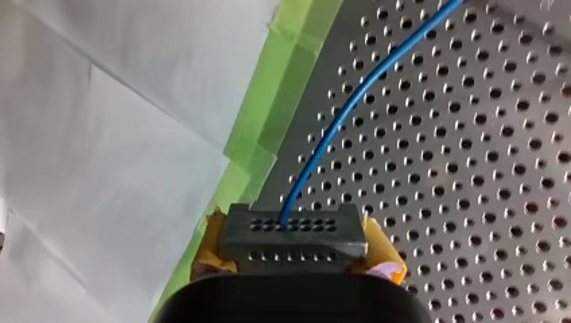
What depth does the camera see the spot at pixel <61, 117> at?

That's 18.6 inches.

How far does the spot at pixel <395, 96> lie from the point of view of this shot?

The depth is 12.5 inches.

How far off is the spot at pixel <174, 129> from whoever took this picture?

I'd estimate 16.0 inches.

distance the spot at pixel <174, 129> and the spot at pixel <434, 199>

Around 9.9 inches.

